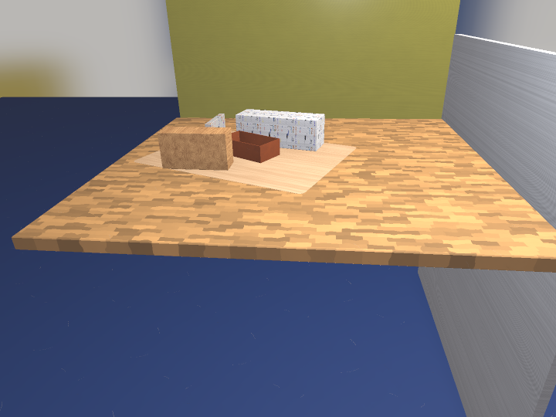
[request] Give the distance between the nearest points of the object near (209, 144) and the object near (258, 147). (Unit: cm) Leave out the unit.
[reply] 3.8
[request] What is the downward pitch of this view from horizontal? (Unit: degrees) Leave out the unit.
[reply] 26
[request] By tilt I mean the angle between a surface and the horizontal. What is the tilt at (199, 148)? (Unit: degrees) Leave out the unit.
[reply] 90
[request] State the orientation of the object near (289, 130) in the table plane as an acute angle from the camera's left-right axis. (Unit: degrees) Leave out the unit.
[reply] 21
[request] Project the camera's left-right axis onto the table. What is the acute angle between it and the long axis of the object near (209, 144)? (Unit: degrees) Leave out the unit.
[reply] 8
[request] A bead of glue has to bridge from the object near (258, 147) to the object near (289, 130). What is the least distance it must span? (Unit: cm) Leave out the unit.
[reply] 1.6
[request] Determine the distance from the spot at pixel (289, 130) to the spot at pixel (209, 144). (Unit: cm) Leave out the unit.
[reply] 26.9
